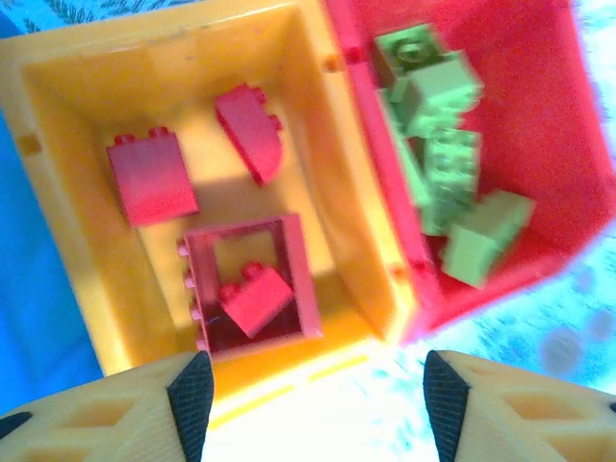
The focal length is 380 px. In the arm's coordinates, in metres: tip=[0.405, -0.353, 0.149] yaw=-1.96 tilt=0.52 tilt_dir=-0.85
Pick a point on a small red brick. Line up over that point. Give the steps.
Small red brick: at (255, 295)
Where the gripper would land: (269, 303)
Offset right in the image ≈ -0.007 m
Offset up in the image ≈ 0.004 m
Image right, in the arm's axes = (cos(yaw), sin(yaw)) = (cos(-1.96), sin(-1.96)) = (-0.379, -0.925)
Image up, in the arm's axes = (-sin(yaw), cos(yaw)) = (0.925, -0.379)
Move = offset right · image right + offset up · image up = -0.007 · (-0.379, -0.925) + 0.004 · (0.925, -0.379) = (0.006, 0.005) m
Target = tip + move = (0.405, -0.353) + (0.006, 0.005) = (0.411, -0.348) m
Length of the move = √(0.006² + 0.005²) = 0.008 m
Lined up before the move (within 0.02 m)? 0.008 < 0.02, so yes
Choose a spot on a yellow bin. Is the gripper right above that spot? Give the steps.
Yellow bin: at (58, 213)
Where the gripper would land: (269, 303)
Offset right in the image ≈ -0.078 m
Offset up in the image ≈ 0.042 m
Image right, in the arm's axes = (cos(yaw), sin(yaw)) = (cos(-1.96), sin(-1.96)) = (-0.379, -0.925)
Image up, in the arm's axes = (-sin(yaw), cos(yaw)) = (0.925, -0.379)
Move = offset right · image right + offset up · image up = -0.078 · (-0.379, -0.925) + 0.042 · (0.925, -0.379) = (0.068, 0.056) m
Target = tip + move = (0.405, -0.353) + (0.068, 0.056) = (0.473, -0.297) m
Length of the move = √(0.068² + 0.056²) = 0.088 m
Lined up (within 0.02 m)? 0.088 ≥ 0.02, so no
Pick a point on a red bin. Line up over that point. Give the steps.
Red bin: at (520, 96)
Where the gripper would land: (269, 303)
Offset right in the image ≈ 0.143 m
Offset up in the image ≈ 0.110 m
Image right, in the arm's axes = (cos(yaw), sin(yaw)) = (cos(-1.96), sin(-1.96)) = (-0.379, -0.925)
Image up, in the arm's axes = (-sin(yaw), cos(yaw)) = (0.925, -0.379)
Move = offset right · image right + offset up · image up = 0.143 · (-0.379, -0.925) + 0.110 · (0.925, -0.379) = (0.048, -0.174) m
Target = tip + move = (0.405, -0.353) + (0.048, -0.174) = (0.453, -0.527) m
Length of the move = √(0.048² + (-0.174)²) = 0.180 m
Lined up before the move (within 0.02 m)? 0.180 ≥ 0.02, so no
